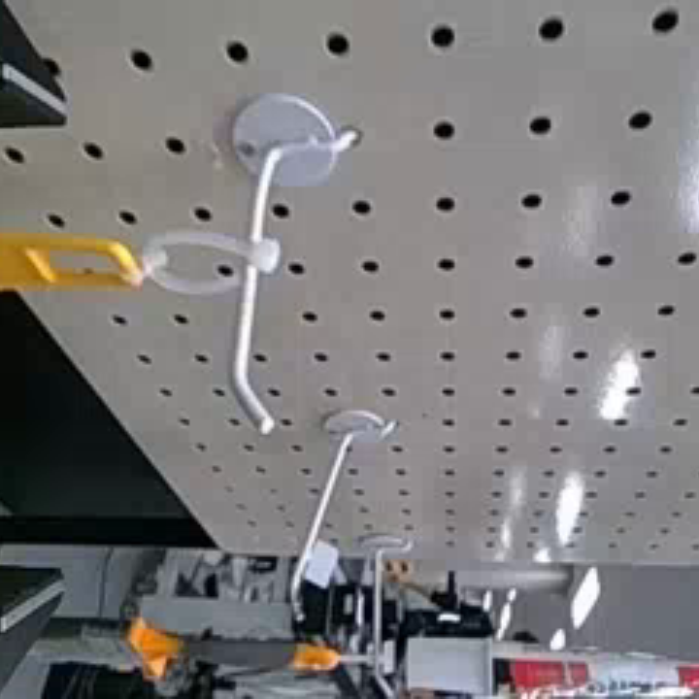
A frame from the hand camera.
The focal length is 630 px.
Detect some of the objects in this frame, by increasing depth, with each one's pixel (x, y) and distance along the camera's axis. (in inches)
white metal hook: [275, 129], 7.7 in
white metal hook: [350, 426], 13.2 in
white metal hook: [380, 543], 18.6 in

